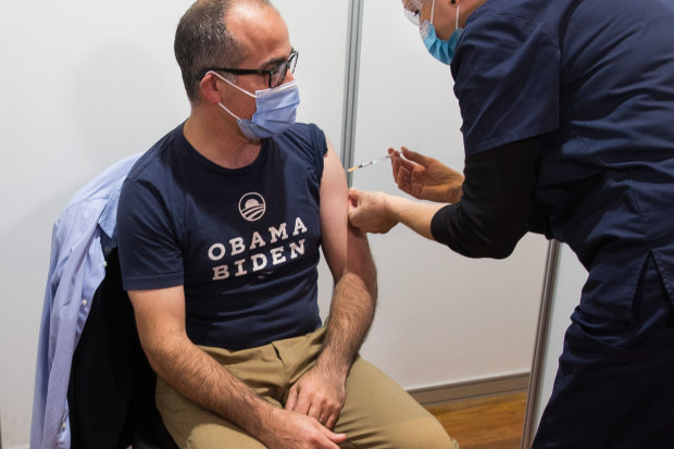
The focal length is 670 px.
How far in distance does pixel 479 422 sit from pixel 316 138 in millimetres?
1432

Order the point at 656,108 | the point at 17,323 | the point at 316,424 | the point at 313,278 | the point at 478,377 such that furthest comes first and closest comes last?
1. the point at 478,377
2. the point at 17,323
3. the point at 313,278
4. the point at 316,424
5. the point at 656,108

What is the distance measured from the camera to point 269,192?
5.14ft

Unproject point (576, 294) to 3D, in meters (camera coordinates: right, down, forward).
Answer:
(0.72, 0.21, 2.04)

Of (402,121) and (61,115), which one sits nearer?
(61,115)

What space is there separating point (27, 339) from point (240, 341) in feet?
2.73

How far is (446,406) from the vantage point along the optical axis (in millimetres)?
2656

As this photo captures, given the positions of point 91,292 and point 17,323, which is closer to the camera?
point 91,292

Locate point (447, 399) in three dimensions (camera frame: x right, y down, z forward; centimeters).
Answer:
(44, 69, 266)

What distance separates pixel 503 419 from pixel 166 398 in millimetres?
1548

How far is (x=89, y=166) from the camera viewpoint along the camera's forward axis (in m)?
1.93

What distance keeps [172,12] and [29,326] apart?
101cm

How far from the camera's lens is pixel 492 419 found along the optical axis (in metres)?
2.60

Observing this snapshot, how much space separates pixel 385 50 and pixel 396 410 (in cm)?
116

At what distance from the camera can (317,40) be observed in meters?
2.05

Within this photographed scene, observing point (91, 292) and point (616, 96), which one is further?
point (91, 292)

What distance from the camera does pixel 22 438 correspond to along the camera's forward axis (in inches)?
82.5

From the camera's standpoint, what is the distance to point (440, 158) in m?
2.35

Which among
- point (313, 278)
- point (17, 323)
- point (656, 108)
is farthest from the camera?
point (17, 323)

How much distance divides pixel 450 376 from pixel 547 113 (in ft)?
5.77

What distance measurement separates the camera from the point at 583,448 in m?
1.22

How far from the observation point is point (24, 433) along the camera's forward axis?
6.87 ft

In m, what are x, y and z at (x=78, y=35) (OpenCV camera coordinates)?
(-0.70, -0.51, 1.82)
